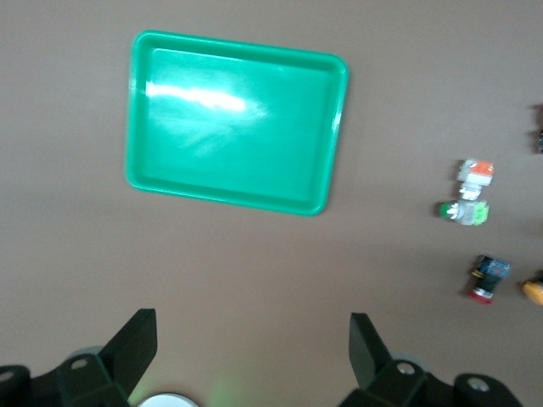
(1) Check: the green tray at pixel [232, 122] lies to the left of the end effector? (Y/N)
Solution: Y
(2) Estimate how much forward motion is left before the fingertips draw even with the green tray. Answer in cm.
Solution: 39.4 cm
(3) Up or down in the image to point at the green tray?
Solution: Up
